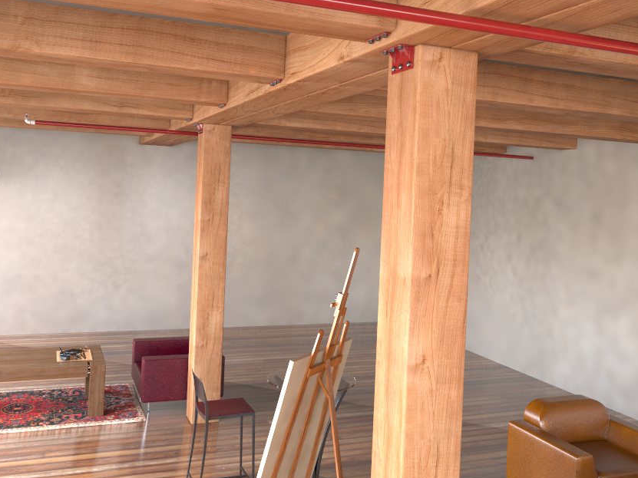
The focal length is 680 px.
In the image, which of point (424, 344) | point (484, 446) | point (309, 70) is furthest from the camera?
point (484, 446)

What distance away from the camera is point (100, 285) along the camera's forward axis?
11178 mm

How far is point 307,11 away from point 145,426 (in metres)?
5.47

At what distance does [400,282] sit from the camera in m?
2.96

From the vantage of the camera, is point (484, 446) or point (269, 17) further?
point (484, 446)

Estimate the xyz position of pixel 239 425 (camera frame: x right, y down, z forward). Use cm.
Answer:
(-82, 191, 714)

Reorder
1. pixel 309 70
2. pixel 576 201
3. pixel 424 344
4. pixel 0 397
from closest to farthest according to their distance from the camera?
pixel 424 344
pixel 309 70
pixel 0 397
pixel 576 201

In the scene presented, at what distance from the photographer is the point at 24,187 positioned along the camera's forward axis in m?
10.6

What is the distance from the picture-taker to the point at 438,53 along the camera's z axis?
9.32 ft

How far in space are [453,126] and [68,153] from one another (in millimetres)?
9183

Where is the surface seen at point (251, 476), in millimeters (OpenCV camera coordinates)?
(-570, 2006, 5913)

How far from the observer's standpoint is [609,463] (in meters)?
5.42

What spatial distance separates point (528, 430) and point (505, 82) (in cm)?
285

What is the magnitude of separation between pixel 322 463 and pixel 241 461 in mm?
865

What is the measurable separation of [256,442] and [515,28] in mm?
5305

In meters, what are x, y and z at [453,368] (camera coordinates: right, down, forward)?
(0.58, 0.56, 2.99)

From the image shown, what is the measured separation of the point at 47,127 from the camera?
906cm

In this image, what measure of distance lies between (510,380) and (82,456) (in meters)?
5.58

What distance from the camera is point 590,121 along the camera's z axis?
6.86m

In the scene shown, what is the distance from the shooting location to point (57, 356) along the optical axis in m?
7.42

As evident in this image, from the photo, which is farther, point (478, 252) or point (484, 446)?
point (478, 252)

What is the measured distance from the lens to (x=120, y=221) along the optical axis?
1120cm

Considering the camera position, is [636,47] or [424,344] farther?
[424,344]
